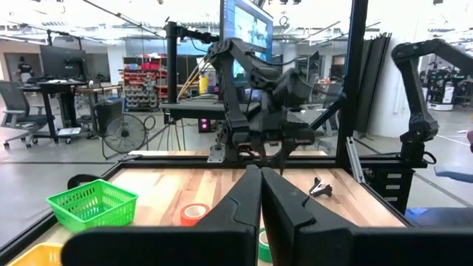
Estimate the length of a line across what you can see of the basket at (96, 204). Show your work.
Actual size ≈ 16.4 cm
Edge pixels: (53, 211), (137, 198)
Size in the image = √((137 - 53)² + (211 - 198)²) = 85 px
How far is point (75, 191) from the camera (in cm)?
49.6
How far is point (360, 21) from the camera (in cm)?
63.6
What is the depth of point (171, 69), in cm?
94.2
